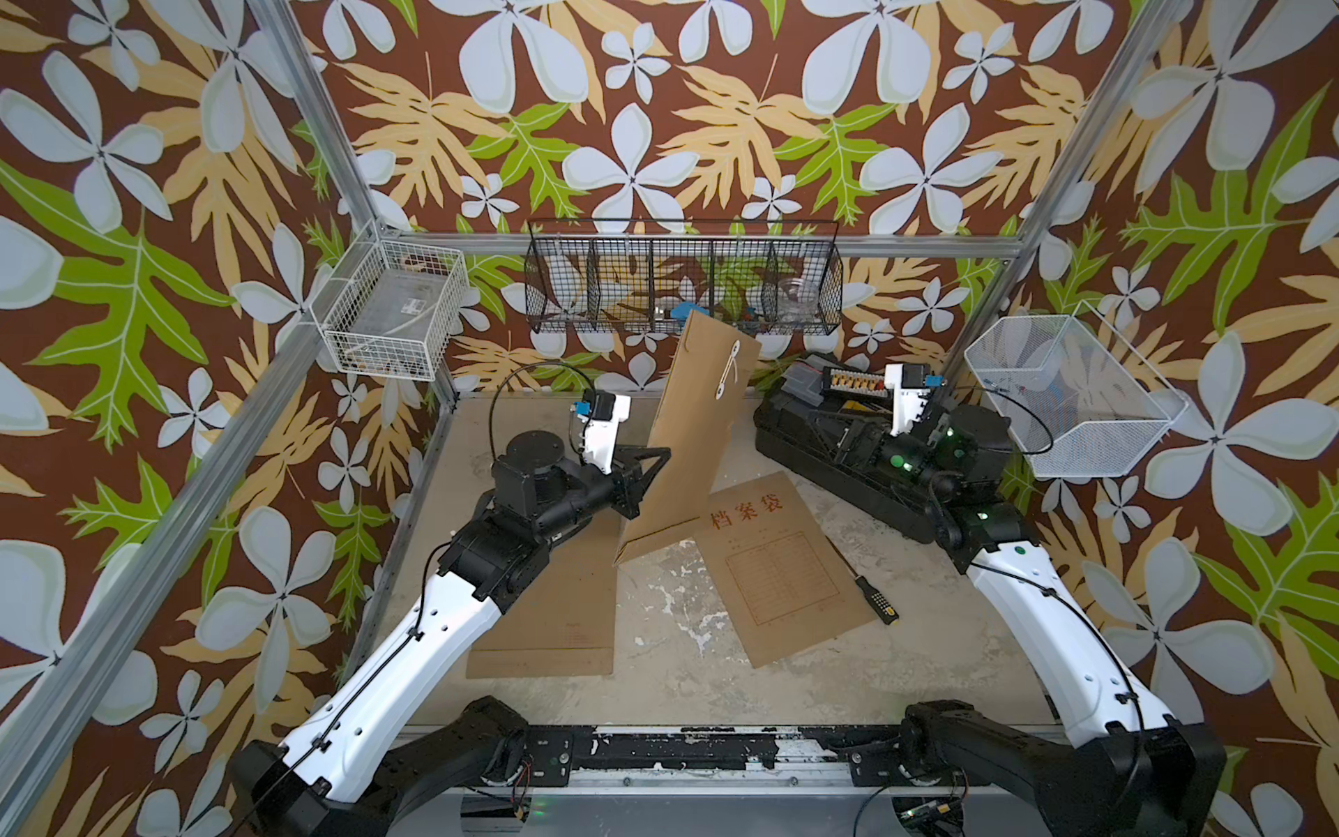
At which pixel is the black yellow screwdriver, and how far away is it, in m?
(888, 614), 0.869 m
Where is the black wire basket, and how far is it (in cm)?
(654, 275), 98.5 cm
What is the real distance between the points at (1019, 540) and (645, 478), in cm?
40.9
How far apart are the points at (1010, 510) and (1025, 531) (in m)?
0.029
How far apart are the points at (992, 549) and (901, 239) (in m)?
0.670
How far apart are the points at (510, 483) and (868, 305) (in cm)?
88.7
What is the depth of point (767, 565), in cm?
95.0
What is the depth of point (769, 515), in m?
1.019
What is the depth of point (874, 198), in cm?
89.7
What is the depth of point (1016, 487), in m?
0.992
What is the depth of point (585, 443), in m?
0.572
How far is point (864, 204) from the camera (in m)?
0.907
